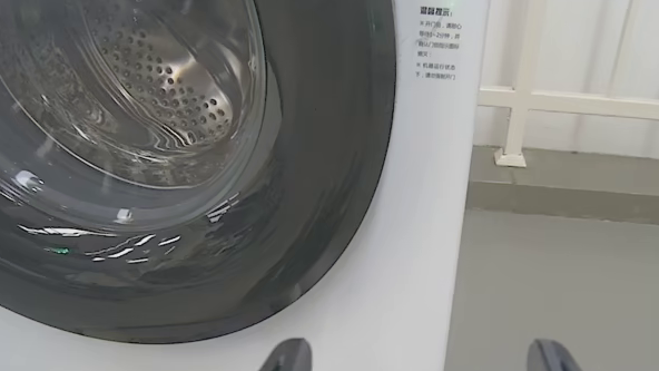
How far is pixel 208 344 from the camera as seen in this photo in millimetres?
539

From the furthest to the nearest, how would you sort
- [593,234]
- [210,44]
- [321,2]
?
[593,234] > [210,44] > [321,2]

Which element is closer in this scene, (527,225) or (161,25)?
(161,25)

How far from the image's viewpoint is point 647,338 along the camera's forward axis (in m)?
0.81

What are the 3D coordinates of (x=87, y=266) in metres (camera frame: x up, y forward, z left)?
(-0.071, 0.490, 0.205)

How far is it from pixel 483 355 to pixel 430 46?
0.55m

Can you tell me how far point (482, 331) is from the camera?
0.84 m

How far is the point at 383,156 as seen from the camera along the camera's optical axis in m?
0.38

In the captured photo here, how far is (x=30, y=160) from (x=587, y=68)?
112.4 cm

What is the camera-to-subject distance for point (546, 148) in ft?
4.56

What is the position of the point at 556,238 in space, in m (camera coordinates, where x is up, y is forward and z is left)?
(-0.111, 1.128, -0.482)

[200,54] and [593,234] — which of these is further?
[593,234]

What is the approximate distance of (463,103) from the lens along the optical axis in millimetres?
402

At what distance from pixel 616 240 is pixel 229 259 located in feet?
3.15

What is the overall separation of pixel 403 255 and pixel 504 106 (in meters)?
0.88

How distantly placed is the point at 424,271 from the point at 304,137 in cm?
15.5

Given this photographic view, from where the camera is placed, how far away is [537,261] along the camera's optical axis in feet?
3.41

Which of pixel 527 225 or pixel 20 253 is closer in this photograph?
pixel 20 253

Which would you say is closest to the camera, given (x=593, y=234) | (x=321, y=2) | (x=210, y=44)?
(x=321, y=2)

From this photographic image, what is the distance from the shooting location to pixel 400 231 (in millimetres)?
452

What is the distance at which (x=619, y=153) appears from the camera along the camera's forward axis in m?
1.36

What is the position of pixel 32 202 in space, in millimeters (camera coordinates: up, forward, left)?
(-17, 511, 255)

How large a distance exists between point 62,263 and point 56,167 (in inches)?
3.48
